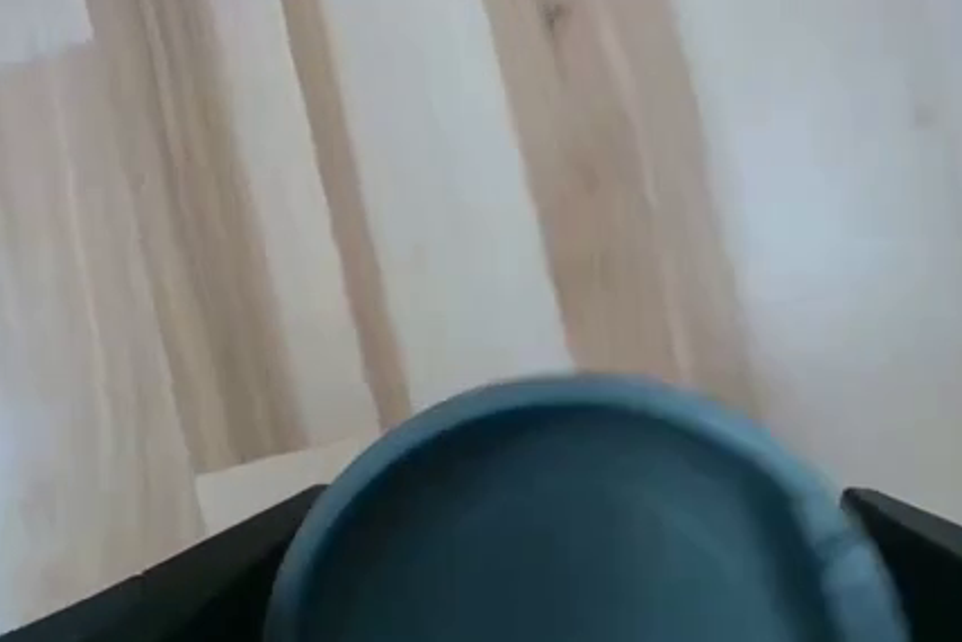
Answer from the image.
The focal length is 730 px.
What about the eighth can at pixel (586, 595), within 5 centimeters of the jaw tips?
yes
